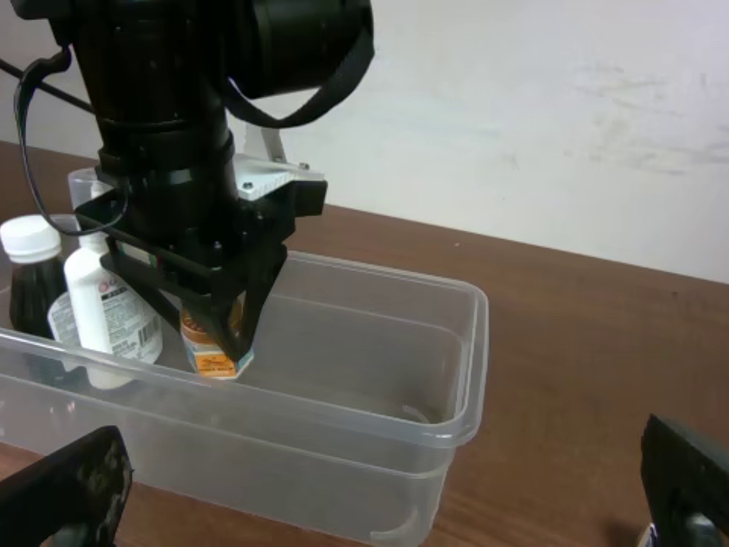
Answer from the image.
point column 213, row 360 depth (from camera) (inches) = 12.0
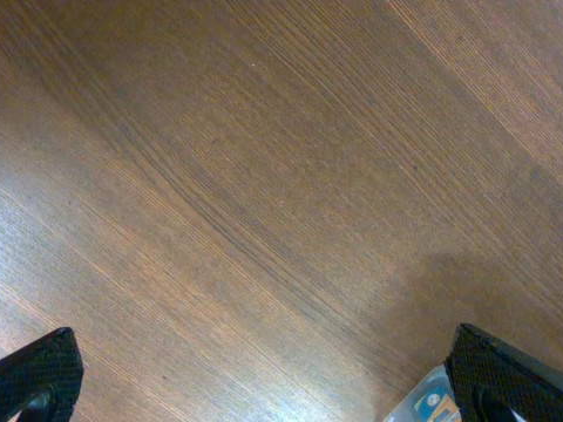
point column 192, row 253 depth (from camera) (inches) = 14.8
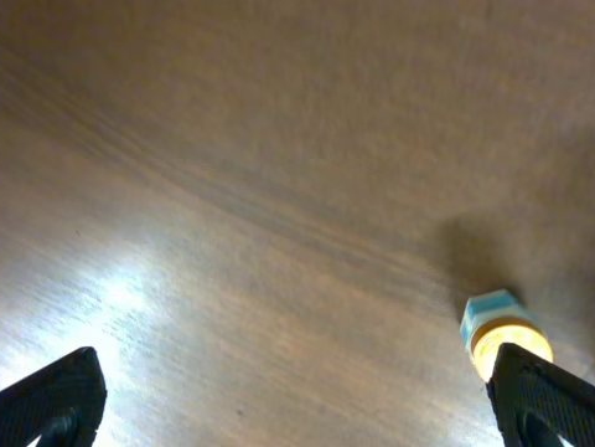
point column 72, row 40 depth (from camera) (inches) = 12.1
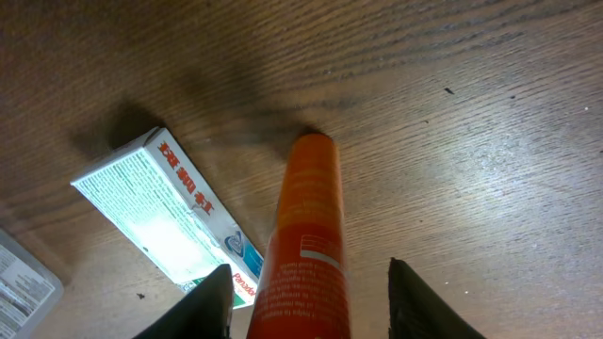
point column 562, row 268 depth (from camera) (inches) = 7.8
